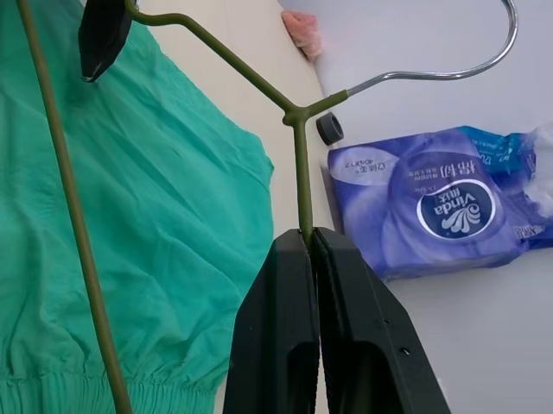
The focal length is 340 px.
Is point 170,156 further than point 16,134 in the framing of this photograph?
Yes

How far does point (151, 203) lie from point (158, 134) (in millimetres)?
74

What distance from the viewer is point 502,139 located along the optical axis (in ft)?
1.705

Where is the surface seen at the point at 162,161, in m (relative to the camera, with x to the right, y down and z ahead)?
(-0.087, -0.036, 0.271)

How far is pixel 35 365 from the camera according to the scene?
0.139 m

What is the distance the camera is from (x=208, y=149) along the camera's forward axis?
337 mm

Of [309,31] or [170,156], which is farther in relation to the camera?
[309,31]

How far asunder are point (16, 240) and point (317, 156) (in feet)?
1.681

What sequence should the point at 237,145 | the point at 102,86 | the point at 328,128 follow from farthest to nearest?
the point at 328,128 > the point at 237,145 > the point at 102,86

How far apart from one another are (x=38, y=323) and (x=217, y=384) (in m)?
0.120

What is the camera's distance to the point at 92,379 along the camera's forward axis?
15.9 cm

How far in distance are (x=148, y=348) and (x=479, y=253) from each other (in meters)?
0.462

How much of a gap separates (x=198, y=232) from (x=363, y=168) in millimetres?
364

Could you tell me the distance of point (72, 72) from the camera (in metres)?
0.228

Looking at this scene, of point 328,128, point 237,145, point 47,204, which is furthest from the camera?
point 328,128

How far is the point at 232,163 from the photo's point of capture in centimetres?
36.5

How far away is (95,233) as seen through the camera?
0.193 meters

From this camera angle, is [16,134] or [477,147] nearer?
[16,134]

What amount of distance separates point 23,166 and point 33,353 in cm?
9.1

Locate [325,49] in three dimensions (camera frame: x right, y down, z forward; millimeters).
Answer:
(128, -379, 815)

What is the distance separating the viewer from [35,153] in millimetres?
179

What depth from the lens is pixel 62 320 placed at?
156 mm

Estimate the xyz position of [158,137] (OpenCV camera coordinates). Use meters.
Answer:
(-0.093, -0.057, 0.279)
